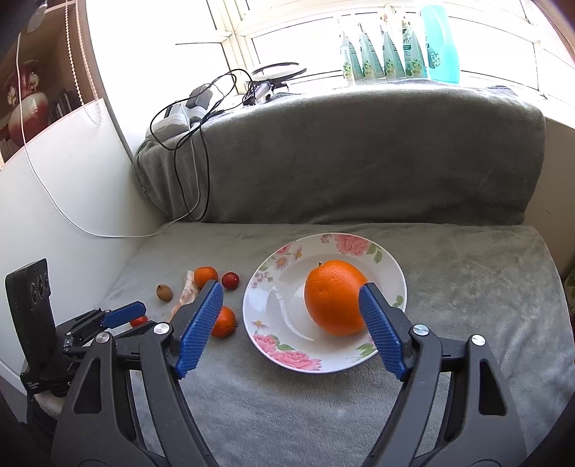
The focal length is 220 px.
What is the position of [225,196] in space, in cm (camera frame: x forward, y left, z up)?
(42.2, 12.4, 6.1)

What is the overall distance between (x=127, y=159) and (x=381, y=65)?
0.737m

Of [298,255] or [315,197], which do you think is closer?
[298,255]

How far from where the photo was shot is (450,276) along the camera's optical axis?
8.45 inches

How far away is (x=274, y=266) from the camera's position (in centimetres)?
28.3

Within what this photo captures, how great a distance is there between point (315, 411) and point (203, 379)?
13.3 cm

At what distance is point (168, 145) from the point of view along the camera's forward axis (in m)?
0.372

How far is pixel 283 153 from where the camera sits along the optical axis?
0.323 m

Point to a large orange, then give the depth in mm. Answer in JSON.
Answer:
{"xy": [334, 297], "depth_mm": 180}

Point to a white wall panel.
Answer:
(64, 179)

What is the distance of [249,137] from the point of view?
0.320 meters

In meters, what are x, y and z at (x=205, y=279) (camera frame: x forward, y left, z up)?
(0.302, 0.122, -0.076)

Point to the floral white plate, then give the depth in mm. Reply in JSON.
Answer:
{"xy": [359, 247], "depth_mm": 267}

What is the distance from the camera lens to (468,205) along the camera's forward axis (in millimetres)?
262

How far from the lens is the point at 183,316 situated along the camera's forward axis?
8.0cm

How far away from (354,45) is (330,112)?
1.426 ft

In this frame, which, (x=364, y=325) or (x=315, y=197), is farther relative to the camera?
(x=315, y=197)

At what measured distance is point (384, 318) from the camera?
0.080 m

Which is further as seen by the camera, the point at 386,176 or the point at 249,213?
the point at 249,213

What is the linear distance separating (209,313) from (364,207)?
301mm
